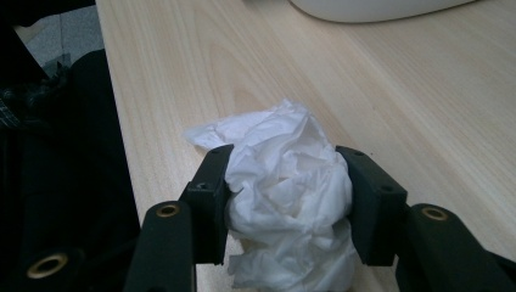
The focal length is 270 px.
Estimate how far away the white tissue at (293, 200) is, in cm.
7.6
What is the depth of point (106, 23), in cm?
19.3
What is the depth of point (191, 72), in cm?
15.8
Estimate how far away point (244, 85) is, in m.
0.147
